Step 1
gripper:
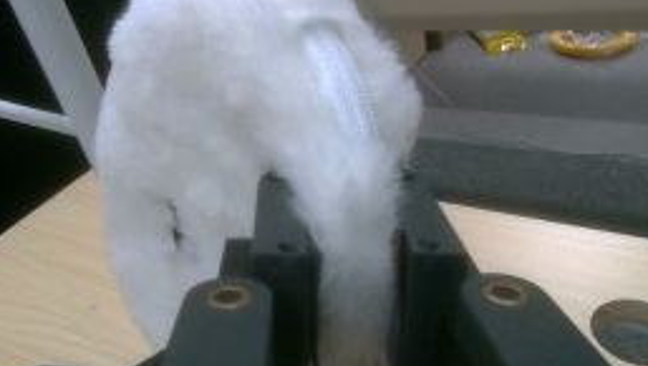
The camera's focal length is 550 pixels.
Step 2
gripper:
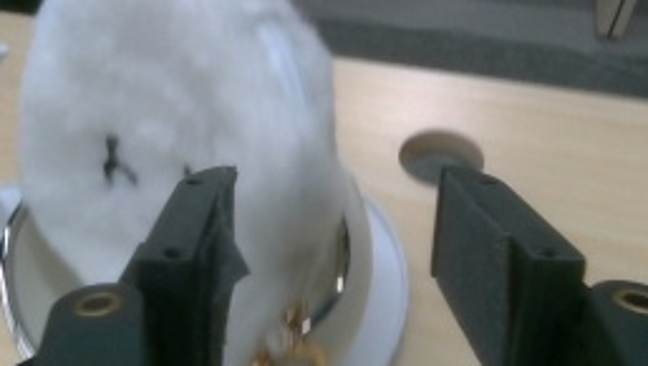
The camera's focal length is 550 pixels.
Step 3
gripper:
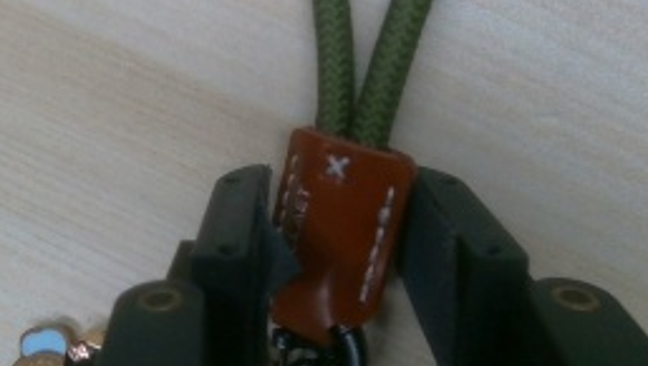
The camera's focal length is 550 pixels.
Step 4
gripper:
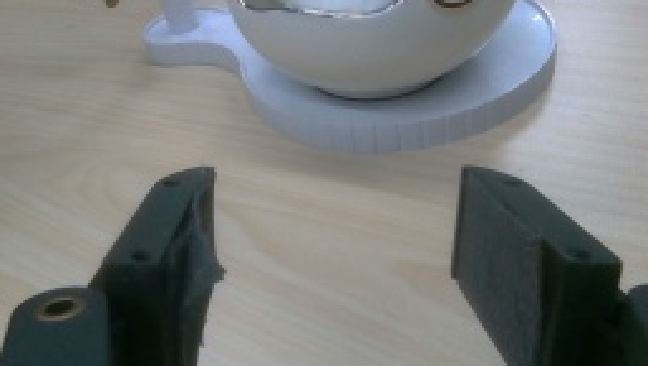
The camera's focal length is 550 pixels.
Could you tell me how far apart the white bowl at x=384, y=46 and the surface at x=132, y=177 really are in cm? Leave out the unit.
13.9
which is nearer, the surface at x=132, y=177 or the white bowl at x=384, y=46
white bowl at x=384, y=46
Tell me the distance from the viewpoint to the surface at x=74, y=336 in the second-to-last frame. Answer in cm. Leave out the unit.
12.4
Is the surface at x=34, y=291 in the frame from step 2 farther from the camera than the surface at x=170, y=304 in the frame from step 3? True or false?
True.
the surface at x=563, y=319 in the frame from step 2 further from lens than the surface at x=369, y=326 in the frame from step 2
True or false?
False.
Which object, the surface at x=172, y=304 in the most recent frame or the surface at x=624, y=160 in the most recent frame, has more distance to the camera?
surface at x=624, y=160 in the most recent frame
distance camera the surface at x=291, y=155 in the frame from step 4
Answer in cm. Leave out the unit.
26.2
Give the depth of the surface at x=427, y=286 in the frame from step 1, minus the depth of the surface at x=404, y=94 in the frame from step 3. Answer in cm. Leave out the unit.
-3.1
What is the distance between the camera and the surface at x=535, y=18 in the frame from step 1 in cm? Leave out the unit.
151.1
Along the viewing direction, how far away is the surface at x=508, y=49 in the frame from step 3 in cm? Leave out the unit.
10.6
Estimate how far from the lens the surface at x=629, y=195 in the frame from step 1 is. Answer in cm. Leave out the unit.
141.6
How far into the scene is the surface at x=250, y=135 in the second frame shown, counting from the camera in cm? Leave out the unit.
12.3
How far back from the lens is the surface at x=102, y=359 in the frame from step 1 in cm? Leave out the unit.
37.8
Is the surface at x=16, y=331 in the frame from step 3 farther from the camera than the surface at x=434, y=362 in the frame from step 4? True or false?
False.
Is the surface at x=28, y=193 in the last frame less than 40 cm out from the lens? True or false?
True.
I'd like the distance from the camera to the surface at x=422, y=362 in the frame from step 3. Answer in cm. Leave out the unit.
11.8
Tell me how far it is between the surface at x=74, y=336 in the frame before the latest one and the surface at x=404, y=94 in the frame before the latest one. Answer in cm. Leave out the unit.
9.2
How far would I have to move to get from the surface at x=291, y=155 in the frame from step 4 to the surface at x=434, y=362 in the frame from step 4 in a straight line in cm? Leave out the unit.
12.3
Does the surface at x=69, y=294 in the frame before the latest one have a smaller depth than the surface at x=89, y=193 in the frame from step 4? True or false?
True.
